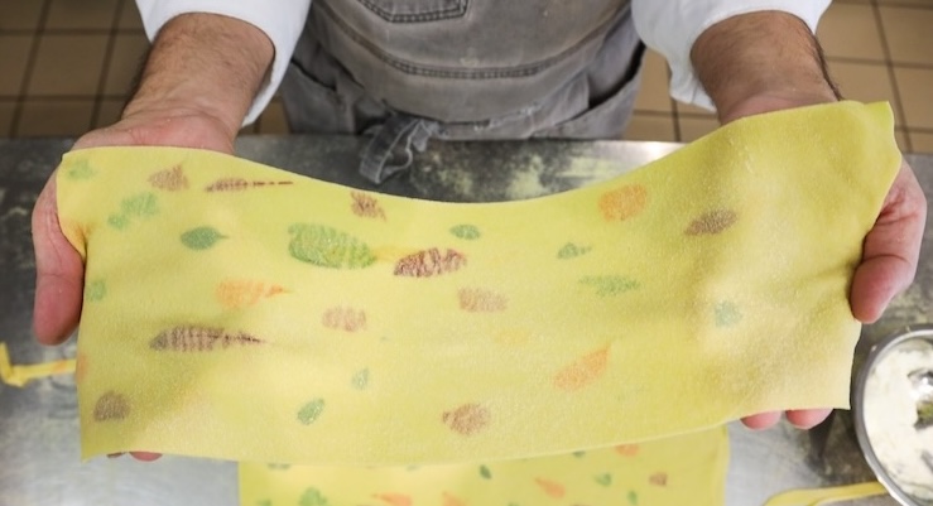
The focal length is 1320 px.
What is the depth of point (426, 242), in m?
0.664
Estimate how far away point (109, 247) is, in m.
0.631
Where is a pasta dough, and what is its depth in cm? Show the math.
Pixel: (467, 298)
Opposite edges: (82, 329), (852, 266)
Size in pixels = sqrt((852 - 82)^2 + (329 - 266)^2) = 773 px
Real size ≈ 37.0 cm
Depth = focal length * real size / size in pixels = 1320 * 37.0 / 773 = 63.2 cm
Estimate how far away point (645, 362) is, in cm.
62.8
